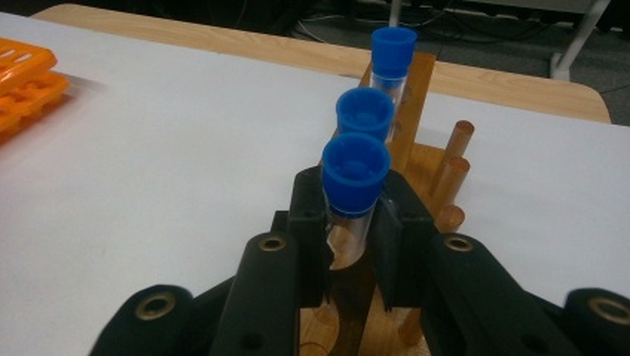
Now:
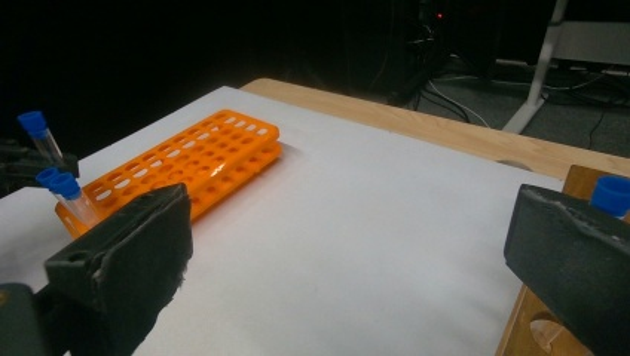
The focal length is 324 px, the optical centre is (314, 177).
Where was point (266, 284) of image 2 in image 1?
[30, 260]
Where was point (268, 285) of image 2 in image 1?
[32, 261]
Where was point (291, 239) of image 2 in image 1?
[76, 194]
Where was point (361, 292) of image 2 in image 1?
[165, 242]
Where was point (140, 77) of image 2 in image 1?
out of view
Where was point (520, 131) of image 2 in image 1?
hidden
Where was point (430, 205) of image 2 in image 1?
[257, 127]
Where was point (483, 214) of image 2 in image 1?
[314, 128]
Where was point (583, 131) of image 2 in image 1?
hidden
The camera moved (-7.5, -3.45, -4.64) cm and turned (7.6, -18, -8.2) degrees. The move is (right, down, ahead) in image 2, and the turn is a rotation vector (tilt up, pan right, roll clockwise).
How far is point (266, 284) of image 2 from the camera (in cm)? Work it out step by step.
Same point in image 1: (30, 260)
Lens distortion: small
Corrected for the turn = (30, 260) rotated by (-7.6, 18, 8.2) degrees = (160, 258)
Disparity in x = 160 - 266 = -106 px
Pixels from centre = 160 - 314 = -154 px
Depth = (focal length * move right - pixels from centre * move ahead) / disparity = (324 * (-7.5) - (-154) * (-4.64)) / (-106) = (-2430 - 714.56) / (-106) = -3144.56 / (-106) = 29.7 cm
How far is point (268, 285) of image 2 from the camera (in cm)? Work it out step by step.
Same point in image 1: (32, 261)
Lens distortion: small
Corrected for the turn = (32, 261) rotated by (-7.6, 18, 8.2) degrees = (161, 259)
Disparity in x = 161 - 268 = -107 px
Pixels from centre = 161 - 314 = -153 px
Depth = (focal length * move right - pixels from centre * move ahead) / disparity = (324 * (-7.5) - (-153) * (-4.64)) / (-107) = (-2430 - 709.92) / (-107) = -3139.92 / (-107) = 29.3 cm
